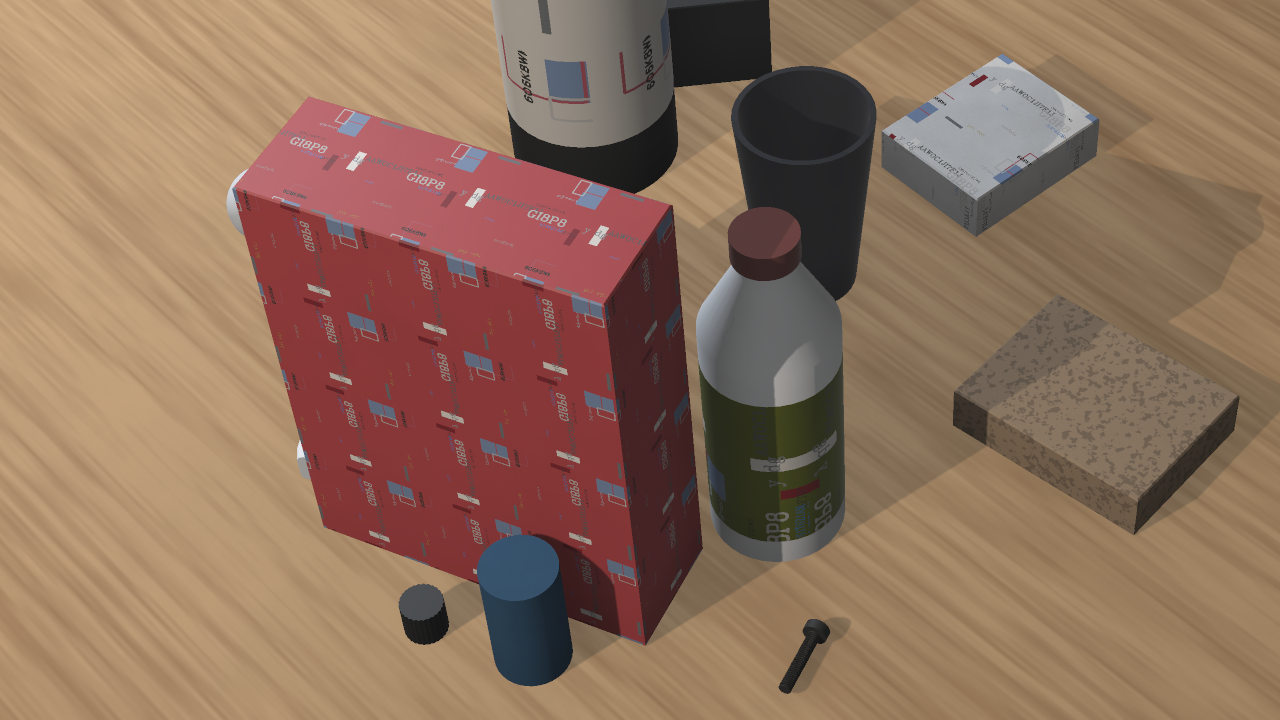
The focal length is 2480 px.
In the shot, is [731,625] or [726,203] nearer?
[731,625]

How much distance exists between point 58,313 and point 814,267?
388 mm

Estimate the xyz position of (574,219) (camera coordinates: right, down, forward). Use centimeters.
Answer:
(-2.6, -5.5, 97.2)

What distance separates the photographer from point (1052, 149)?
125.9 centimetres

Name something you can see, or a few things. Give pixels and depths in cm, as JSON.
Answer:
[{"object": "bolt", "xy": [812, 638], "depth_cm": 109.3}, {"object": "box", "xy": [989, 144], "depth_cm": 126.4}]

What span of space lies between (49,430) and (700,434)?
320 millimetres

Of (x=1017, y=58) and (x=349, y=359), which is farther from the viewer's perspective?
(x=1017, y=58)

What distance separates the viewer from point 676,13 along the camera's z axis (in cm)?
131.1

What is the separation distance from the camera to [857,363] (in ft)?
3.965

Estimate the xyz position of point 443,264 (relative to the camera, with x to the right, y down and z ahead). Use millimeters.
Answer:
(-77, -37, 969)

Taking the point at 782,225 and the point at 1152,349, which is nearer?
the point at 782,225

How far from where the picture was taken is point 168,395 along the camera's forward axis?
1227 mm

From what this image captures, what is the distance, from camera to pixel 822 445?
108.2 centimetres

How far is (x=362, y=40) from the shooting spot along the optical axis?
1.396m

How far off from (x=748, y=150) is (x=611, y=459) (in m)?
0.211

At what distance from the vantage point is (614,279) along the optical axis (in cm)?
94.9

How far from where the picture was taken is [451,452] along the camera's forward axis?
106.5 centimetres

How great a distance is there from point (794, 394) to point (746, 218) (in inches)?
3.13
